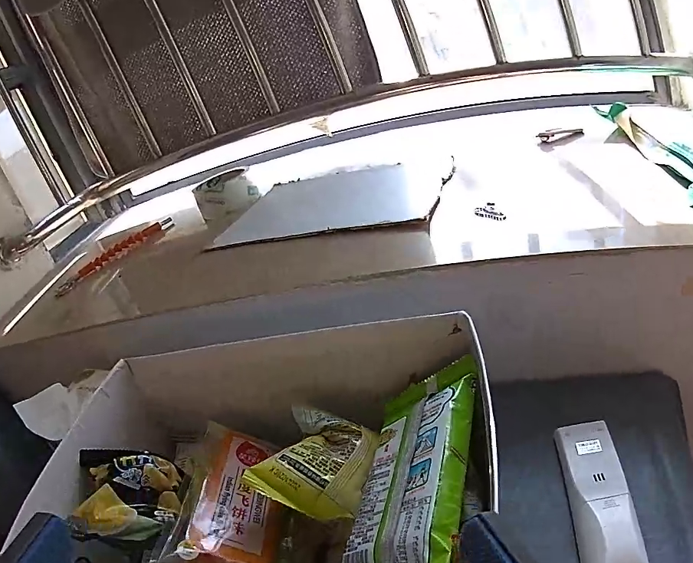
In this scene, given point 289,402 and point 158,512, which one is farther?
point 289,402

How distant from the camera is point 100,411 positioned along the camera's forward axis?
0.33m

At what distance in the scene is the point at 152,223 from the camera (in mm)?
785

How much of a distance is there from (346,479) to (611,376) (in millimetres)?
269

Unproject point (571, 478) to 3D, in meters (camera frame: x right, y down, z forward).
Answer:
(0.163, 0.125, 0.282)

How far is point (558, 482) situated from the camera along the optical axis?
296 millimetres

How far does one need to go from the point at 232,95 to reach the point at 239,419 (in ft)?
2.00

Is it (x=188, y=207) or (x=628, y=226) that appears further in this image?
(x=188, y=207)

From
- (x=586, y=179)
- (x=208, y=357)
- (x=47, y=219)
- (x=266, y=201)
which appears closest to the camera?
(x=208, y=357)

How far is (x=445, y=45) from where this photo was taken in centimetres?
67.1

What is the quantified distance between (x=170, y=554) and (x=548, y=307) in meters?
0.33

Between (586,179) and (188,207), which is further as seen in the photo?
(188,207)

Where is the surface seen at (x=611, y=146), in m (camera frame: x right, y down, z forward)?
(0.348, -0.190, 0.531)

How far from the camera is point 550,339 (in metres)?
0.37

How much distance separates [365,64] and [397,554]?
71.9cm

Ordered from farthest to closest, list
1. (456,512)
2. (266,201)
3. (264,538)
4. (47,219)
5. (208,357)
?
1. (47,219)
2. (266,201)
3. (208,357)
4. (264,538)
5. (456,512)

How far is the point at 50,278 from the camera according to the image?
0.75 m

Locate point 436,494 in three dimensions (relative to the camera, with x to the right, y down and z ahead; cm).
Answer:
(4.6, 9.7, 20.4)

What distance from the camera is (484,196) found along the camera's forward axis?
46.8cm

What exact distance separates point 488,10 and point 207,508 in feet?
2.43

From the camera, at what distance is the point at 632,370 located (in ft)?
1.20

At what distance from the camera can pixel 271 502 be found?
28.4 centimetres

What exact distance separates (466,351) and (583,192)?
24.2cm
